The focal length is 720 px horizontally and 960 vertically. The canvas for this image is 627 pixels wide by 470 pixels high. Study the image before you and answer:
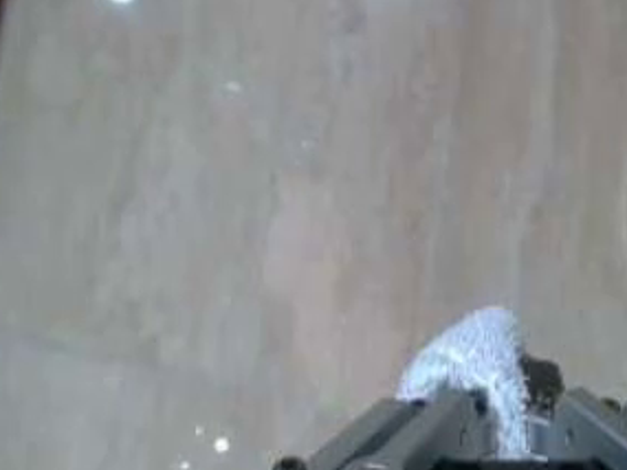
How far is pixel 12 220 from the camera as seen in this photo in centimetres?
41.9

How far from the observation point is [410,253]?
1.243ft

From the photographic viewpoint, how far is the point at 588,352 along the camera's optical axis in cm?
35.9

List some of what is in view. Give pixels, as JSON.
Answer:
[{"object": "towel", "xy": [465, 354]}]

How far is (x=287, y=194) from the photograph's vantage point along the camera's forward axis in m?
0.392

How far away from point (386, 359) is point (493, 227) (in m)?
0.076

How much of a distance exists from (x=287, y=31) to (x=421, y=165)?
92 millimetres

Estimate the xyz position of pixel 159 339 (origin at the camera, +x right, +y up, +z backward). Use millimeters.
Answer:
(-77, -40, -402)

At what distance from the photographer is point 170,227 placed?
40.3cm

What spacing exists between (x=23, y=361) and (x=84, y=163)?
8.2 cm

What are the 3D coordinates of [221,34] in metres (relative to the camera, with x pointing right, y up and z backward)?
(-0.049, 0.083, -0.403)

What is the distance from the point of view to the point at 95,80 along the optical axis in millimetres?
414

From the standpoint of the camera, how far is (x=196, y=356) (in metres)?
0.397

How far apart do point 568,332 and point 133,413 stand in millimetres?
227

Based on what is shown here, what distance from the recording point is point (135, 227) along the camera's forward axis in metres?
0.407
